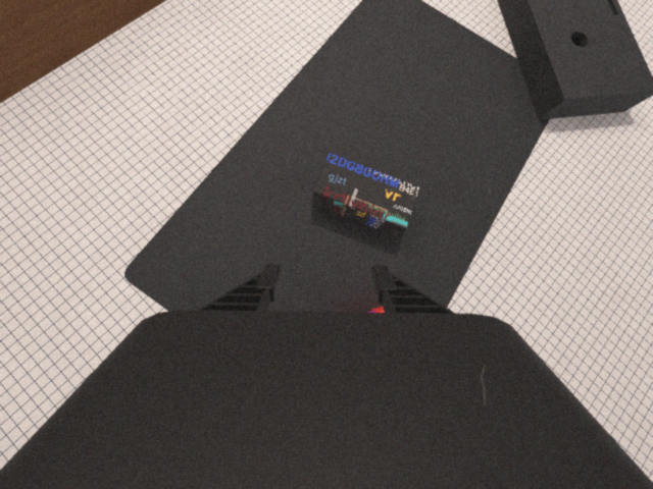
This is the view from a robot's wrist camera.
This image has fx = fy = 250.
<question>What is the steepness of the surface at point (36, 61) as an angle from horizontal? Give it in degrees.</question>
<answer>90</answer>
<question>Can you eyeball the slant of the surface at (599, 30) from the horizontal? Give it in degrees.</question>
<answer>0</answer>
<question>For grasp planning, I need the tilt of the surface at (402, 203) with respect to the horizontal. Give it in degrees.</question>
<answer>0</answer>
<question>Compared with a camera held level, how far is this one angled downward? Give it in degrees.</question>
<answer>78</answer>
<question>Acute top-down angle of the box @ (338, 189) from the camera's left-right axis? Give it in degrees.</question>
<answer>21</answer>
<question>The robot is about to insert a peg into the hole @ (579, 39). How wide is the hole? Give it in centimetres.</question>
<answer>2</answer>
